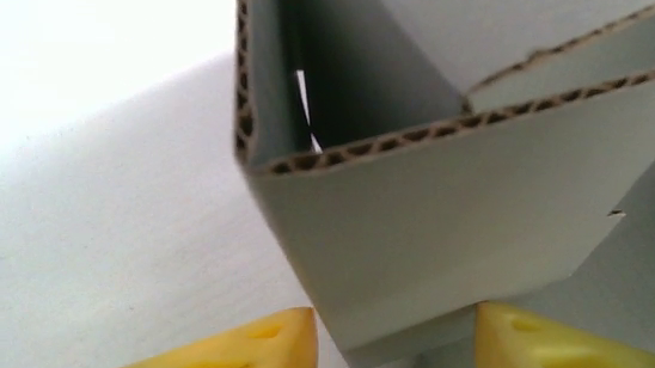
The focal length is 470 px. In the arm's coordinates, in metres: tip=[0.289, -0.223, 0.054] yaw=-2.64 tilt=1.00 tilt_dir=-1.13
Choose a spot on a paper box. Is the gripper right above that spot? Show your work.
Paper box: at (503, 57)
Spot straight below the gripper: (375, 357)
Gap right in the picture ~ 0.008 m
Gap up in the picture ~ 0.019 m
Picture right, in the arm's axes = (cos(yaw), sin(yaw)) = (cos(-2.64), sin(-2.64)) = (-0.877, -0.481)
Picture up, in the arm's axes = (-sin(yaw), cos(yaw)) = (0.481, -0.877)
Move = gap right * picture right + gap up * picture up = 0.008 * (-0.877, -0.481) + 0.019 * (0.481, -0.877) = (0.002, -0.021) m
Goal = tip + move = (0.289, -0.223) + (0.002, -0.021) = (0.291, -0.244) m
Distance to move = sqrt(0.002**2 + (-0.021)**2) = 0.021 m
Lined up (within 0.02 m)? 0.021 >= 0.02, so no
